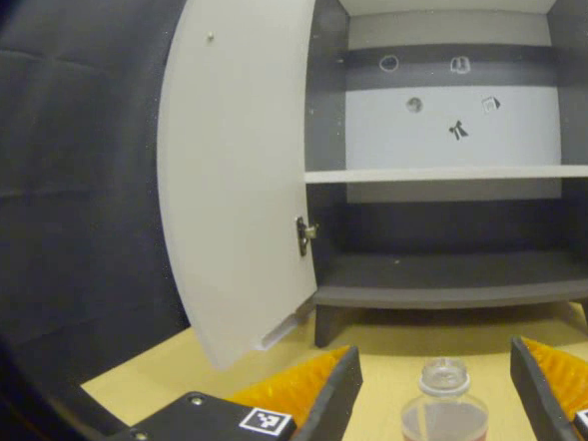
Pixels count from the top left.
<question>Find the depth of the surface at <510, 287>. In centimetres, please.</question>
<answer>37.3 cm</answer>
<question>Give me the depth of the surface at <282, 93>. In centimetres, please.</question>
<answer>39.8 cm</answer>
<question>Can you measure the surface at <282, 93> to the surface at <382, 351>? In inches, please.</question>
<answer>18.7 in</answer>
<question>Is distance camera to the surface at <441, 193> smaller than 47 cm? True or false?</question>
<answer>false</answer>
